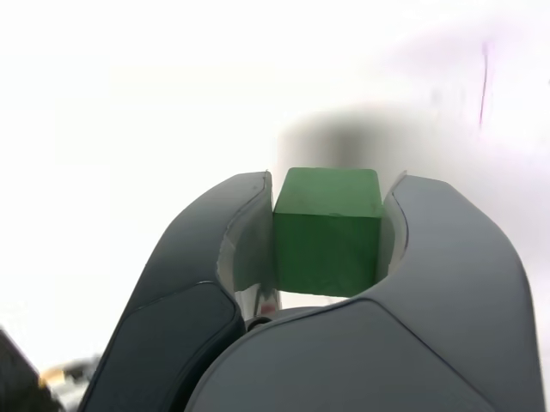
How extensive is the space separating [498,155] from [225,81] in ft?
0.781

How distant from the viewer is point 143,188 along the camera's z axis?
1.069ft

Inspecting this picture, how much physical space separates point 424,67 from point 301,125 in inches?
4.10

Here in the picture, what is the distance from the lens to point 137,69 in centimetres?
27.5

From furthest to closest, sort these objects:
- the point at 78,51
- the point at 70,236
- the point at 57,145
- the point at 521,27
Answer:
the point at 70,236
the point at 57,145
the point at 78,51
the point at 521,27

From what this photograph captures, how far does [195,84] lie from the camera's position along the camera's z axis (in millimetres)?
277

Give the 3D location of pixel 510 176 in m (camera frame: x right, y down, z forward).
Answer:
(0.207, -0.026, 0.289)

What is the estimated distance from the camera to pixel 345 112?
277 mm

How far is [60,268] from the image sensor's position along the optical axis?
383mm

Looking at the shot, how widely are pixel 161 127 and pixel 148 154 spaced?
3.0 cm

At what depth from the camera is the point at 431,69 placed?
10.09 inches

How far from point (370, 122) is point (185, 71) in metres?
0.159

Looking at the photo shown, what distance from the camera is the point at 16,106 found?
29.9 centimetres

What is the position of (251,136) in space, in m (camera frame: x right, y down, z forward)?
(-0.018, -0.061, 0.293)

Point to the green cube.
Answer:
(326, 233)

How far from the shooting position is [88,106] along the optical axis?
0.293m

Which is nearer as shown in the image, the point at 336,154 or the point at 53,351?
the point at 336,154
